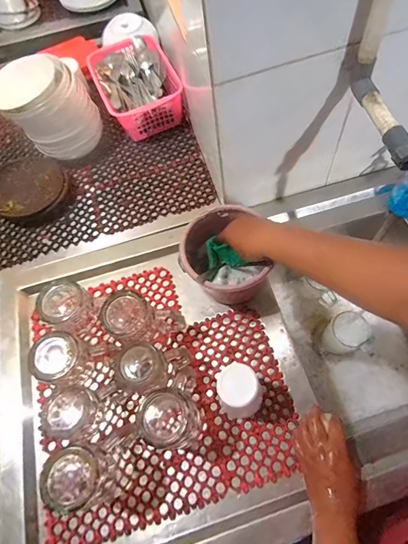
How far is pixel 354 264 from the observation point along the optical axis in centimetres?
41.0

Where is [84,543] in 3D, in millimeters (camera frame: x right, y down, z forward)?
(-187, 428, 562)

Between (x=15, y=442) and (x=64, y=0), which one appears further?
(x=64, y=0)

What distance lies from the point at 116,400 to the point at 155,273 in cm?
26.3

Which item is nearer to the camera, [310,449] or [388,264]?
[388,264]

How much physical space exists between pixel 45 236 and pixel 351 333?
2.508ft

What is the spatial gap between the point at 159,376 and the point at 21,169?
2.118ft

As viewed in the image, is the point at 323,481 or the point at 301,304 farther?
the point at 301,304

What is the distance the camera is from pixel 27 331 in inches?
27.86

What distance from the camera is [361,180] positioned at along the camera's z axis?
80.0 centimetres

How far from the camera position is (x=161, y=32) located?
3.450ft

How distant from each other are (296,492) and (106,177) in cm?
79.3

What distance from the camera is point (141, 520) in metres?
0.565

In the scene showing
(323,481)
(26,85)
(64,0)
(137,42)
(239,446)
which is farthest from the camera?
(64,0)

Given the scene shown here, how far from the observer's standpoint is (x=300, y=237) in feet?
1.574

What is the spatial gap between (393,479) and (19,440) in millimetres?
632

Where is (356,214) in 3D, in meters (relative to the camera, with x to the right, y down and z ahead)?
(0.374, -0.141, 0.802)

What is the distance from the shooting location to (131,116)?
848 millimetres

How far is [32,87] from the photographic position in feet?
2.401

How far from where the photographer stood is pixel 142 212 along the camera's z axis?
2.683 feet

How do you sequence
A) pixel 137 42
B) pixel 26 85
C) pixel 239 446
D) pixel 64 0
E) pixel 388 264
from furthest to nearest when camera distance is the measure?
1. pixel 64 0
2. pixel 137 42
3. pixel 26 85
4. pixel 239 446
5. pixel 388 264

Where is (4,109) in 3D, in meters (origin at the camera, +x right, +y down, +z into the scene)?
(-0.414, -0.342, 0.720)

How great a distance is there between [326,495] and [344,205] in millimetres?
592
